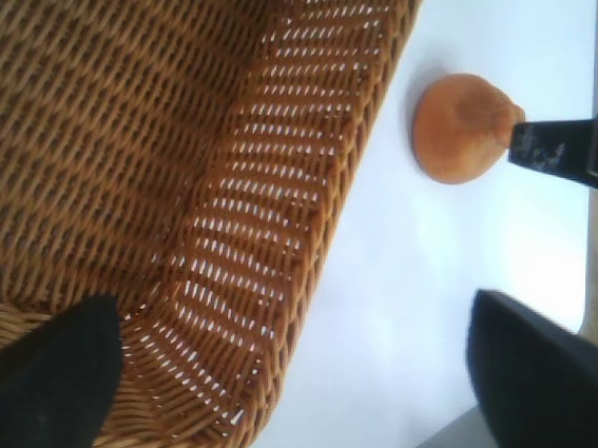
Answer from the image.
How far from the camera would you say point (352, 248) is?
Around 392 millimeters
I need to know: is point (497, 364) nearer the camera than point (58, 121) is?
Yes
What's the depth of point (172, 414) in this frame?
Around 218 millimeters
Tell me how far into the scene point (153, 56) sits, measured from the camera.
Around 259 millimeters
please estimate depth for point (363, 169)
Around 389 millimeters
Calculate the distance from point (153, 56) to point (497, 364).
Around 214 millimeters
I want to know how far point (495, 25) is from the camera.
Around 472 millimeters
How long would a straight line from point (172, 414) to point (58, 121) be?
Around 132 millimeters
